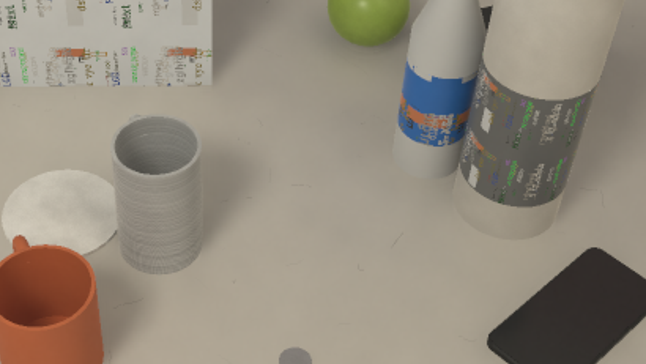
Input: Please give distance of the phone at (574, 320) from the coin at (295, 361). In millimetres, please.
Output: The estimated distance from the coin at (295, 361) to the phone at (574, 320) is 217 millimeters.
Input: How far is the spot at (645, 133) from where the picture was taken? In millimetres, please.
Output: The camera is separated from the spot at (645, 133) by 1053 millimeters.
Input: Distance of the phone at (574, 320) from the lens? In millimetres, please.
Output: The phone at (574, 320) appears at a camera distance of 887 millimeters.
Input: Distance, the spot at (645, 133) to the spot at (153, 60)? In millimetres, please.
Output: Measured in 3D, the distance from the spot at (645, 133) to the spot at (153, 60) is 452 millimeters.
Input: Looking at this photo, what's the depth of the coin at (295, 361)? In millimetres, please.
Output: The range from the camera to the coin at (295, 361) is 848 millimeters.
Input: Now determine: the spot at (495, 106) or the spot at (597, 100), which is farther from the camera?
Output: Looking at the spot at (495, 106) and the spot at (597, 100), the one further back is the spot at (597, 100).
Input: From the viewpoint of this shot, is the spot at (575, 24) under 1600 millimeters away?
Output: Yep
